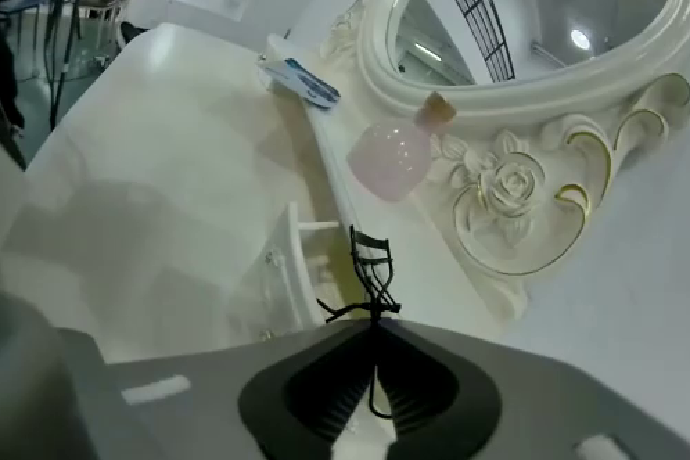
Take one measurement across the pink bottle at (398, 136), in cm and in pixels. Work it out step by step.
Actual size ~ 6.3 cm
Edges: (382, 120), (428, 166)
Size in pixels = sqrt((428 - 382)**2 + (166 - 120)**2) = 65 px
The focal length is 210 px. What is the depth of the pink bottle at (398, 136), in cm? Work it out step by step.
Distance = focal length * actual size / size in pixels = 210 * 6.3 / 65 = 20.4 cm
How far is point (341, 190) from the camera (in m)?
0.17
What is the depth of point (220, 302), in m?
0.13
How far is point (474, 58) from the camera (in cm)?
344.2
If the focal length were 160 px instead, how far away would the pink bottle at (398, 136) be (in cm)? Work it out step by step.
Distance = focal length * actual size / size in pixels = 160 * 6.3 / 65 = 15.5 cm
